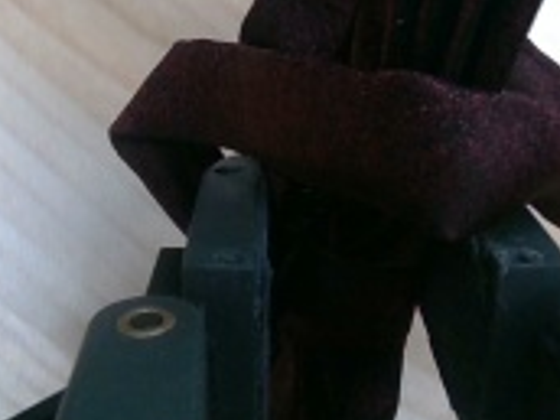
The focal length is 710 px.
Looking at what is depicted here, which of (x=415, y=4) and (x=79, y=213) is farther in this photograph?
(x=79, y=213)

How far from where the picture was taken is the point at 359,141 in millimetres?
83

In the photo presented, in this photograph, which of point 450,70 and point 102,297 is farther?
point 102,297

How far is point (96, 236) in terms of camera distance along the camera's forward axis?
5.71 inches

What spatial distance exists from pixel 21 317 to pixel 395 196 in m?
0.084

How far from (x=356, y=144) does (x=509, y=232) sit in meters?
0.020

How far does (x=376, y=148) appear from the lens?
0.269ft

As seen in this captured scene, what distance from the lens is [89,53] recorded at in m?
0.159

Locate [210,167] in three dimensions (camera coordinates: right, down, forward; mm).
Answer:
(-10, -6, 102)

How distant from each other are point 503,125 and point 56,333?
9.3 centimetres

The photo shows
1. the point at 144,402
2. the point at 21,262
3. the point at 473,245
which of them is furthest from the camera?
the point at 21,262

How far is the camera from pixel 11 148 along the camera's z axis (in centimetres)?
14.5

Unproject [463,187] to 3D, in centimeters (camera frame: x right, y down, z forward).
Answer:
(2.1, -0.3, 7.9)

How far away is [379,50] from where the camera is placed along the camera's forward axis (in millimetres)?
90

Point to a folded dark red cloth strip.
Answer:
(405, 63)

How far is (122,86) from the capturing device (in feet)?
0.522

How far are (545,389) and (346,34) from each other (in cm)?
4.8

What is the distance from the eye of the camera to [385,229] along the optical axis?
0.093 meters
